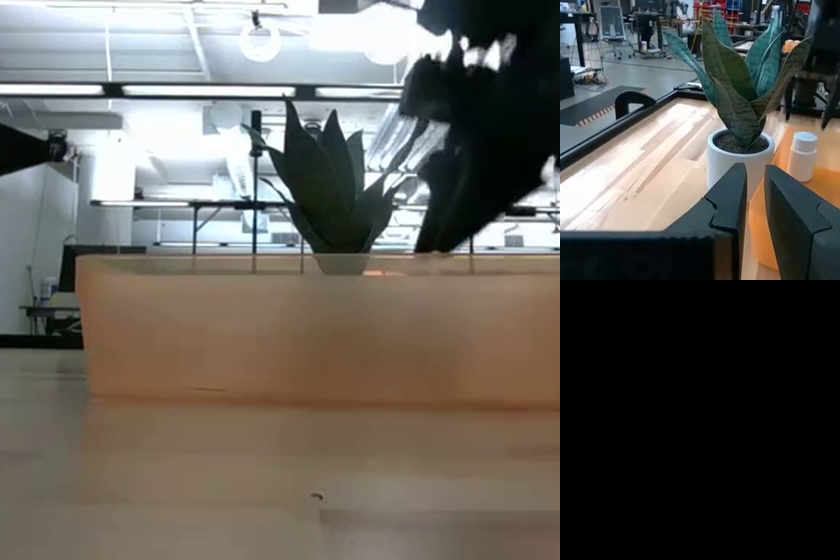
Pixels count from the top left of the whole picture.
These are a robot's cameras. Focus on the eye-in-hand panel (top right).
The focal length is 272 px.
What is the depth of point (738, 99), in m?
0.317
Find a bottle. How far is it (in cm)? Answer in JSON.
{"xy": [803, 156], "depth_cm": 40.7}
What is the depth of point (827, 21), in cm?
36.7
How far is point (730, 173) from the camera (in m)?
0.096
